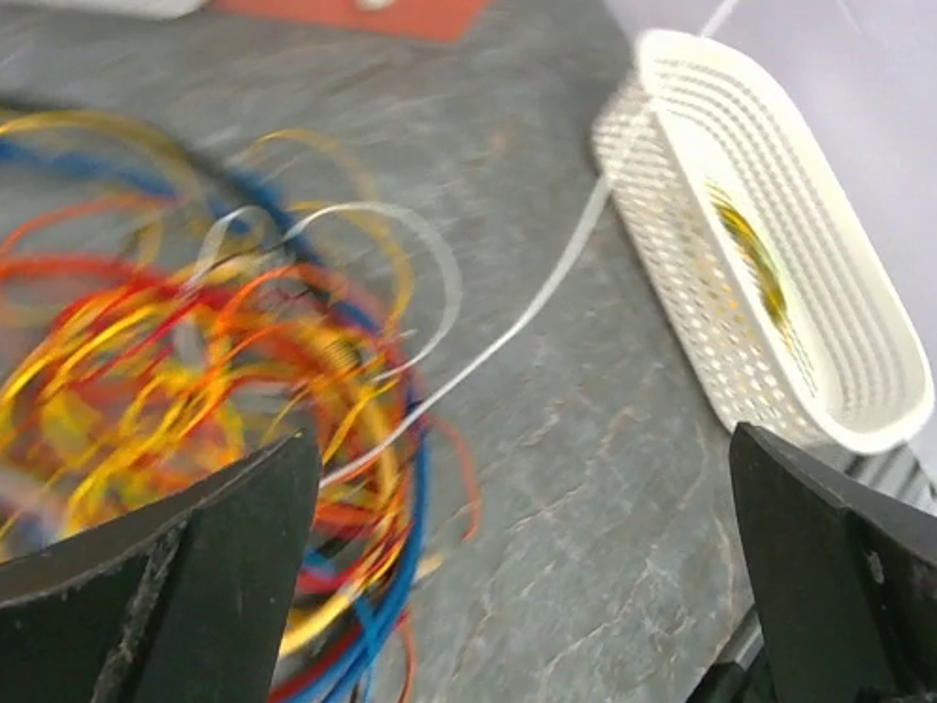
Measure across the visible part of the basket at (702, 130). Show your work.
Actual size ≈ 33.9 cm
Edge pixels: (647, 35), (855, 451)
Size in pixels = √((855 − 647)² + (451 − 35)²) = 465 px
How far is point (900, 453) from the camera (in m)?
0.724
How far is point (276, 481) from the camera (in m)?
0.124
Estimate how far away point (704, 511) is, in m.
0.506
